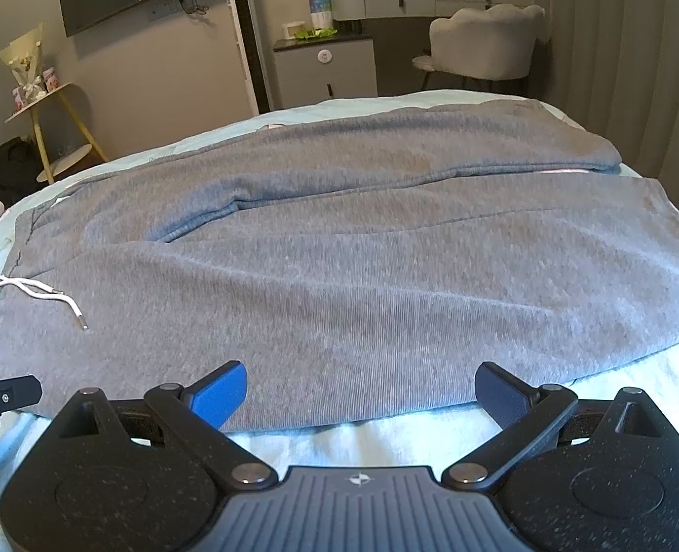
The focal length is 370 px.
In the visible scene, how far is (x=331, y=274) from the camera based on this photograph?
313 millimetres

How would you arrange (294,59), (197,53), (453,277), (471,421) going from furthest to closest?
(197,53) > (294,59) > (453,277) > (471,421)

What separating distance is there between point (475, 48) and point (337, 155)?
1.060 metres

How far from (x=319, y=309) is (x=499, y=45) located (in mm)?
1317

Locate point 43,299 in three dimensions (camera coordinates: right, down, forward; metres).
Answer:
(-0.350, 0.026, 0.333)

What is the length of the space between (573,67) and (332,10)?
105.5 cm

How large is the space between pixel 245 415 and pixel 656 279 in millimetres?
361

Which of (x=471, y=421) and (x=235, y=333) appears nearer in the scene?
(x=471, y=421)

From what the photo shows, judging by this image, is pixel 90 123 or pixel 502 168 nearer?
pixel 502 168

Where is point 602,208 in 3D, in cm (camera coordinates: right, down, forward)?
(29.5, -7.8, 33.6)

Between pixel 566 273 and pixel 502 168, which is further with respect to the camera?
pixel 502 168

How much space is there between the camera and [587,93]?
41.35 inches

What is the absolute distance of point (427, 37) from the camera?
131.6cm

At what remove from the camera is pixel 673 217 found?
0.326m

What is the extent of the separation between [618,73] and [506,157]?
1.018 meters

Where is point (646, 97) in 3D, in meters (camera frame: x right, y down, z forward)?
(0.949, -0.570, 0.754)

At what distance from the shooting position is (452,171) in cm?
38.8

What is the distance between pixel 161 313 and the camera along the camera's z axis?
0.995 feet

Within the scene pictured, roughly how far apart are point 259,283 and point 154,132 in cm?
190.9

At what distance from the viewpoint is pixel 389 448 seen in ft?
0.648

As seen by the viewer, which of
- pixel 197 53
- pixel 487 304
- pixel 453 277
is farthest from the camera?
pixel 197 53

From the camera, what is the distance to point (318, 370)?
232 mm

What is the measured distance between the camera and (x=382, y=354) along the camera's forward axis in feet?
0.785
